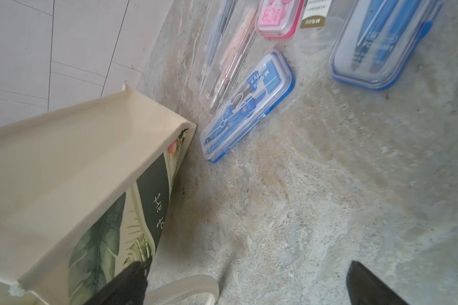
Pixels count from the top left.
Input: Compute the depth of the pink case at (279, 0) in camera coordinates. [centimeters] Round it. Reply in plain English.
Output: The pink case at (279, 0) sits about 21 centimeters away.
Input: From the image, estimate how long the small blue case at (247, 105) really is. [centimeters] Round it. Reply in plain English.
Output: around 15 centimeters
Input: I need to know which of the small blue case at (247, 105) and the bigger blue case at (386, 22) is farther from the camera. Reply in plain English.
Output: I'd go with the small blue case.
